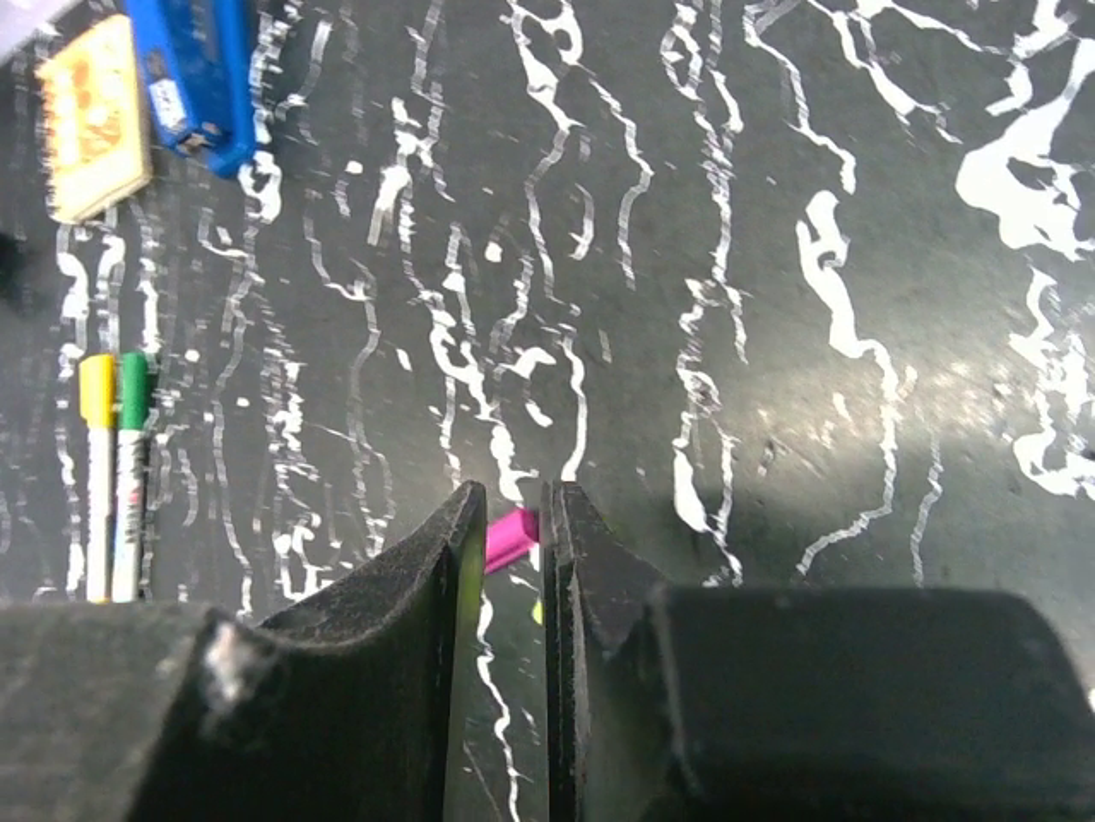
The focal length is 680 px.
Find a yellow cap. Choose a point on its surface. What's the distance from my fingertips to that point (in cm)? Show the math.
Where the fingertips would meet: pixel (511, 493), depth ~ 14.9 cm
Yellow cap: pixel (96, 369), depth ~ 37.4 cm
Forward = object depth - fingertip depth = 37.4 - 14.9 = 22.5 cm
Right of the fingertips ~ -24.6 cm
Down from the fingertips ~ -4.4 cm
Total distance = sqrt(forward**2 + right**2 + down**2) = sqrt(22.5**2 + (-24.6)**2 + (-4.4)**2) = 33.6 cm
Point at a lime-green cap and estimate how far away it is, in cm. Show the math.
Position in the image: (134, 363)
Opposite edges: (134, 429), (136, 354)
Size in pixels = sqrt((136 - 134)**2 + (429 - 354)**2) = 75 px
Real size ~ 4.1 cm
Distance from the camera = focal length * real size / size in pixels = 680 * 4.1 / 75 = 37.2 cm
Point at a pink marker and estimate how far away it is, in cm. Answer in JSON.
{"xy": [510, 535], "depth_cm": 24.4}
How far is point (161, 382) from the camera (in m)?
0.36
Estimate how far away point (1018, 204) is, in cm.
18.6
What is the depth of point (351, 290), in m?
0.30
